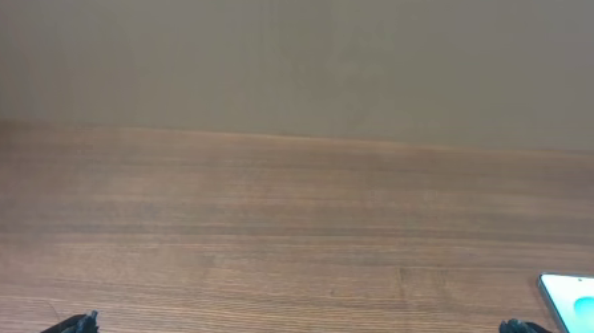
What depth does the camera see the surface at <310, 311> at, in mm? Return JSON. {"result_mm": 331}
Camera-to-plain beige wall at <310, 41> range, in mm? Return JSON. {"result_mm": 578}
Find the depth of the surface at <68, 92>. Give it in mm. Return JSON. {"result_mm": 634}
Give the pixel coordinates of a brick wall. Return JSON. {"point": null}
